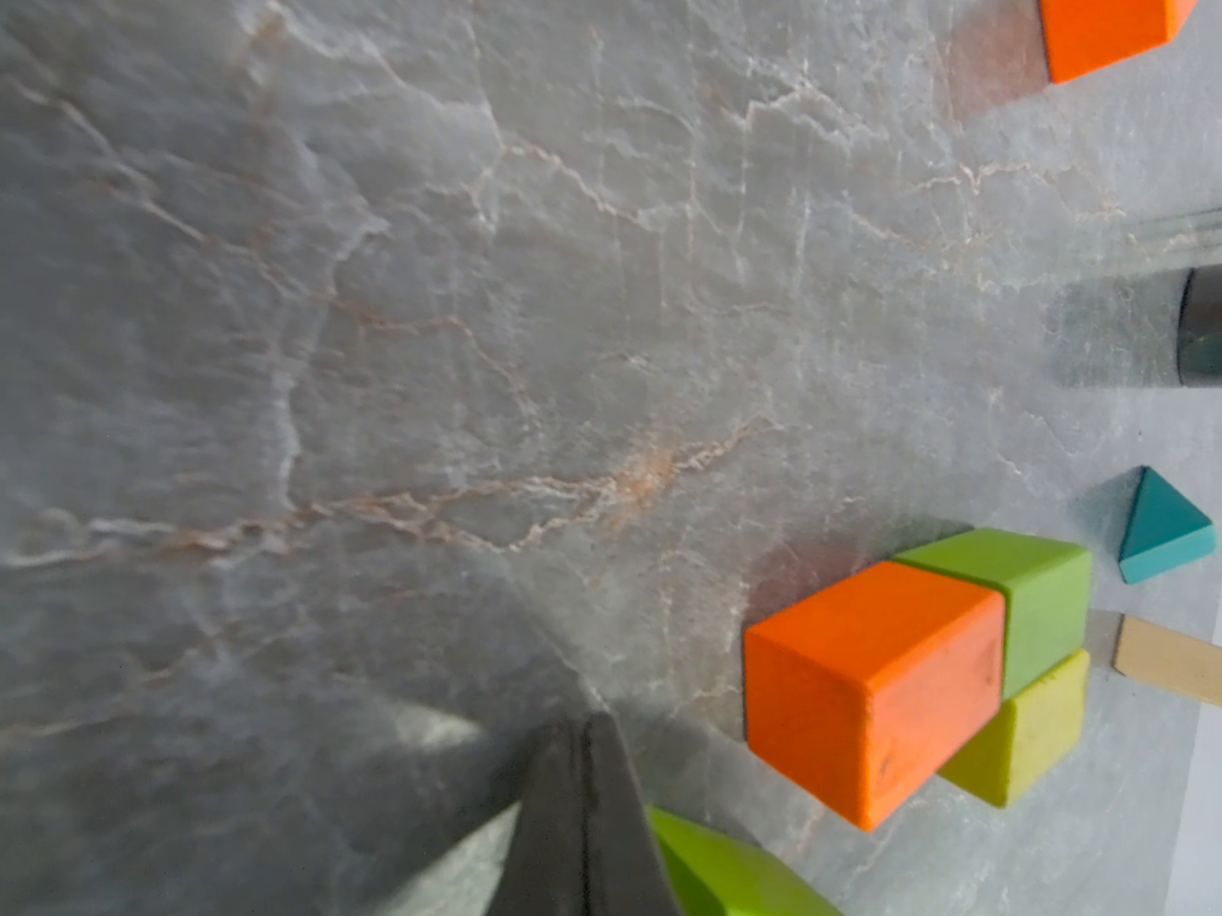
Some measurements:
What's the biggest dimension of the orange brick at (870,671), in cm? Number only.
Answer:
6.3
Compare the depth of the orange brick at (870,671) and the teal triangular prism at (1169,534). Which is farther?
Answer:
teal triangular prism
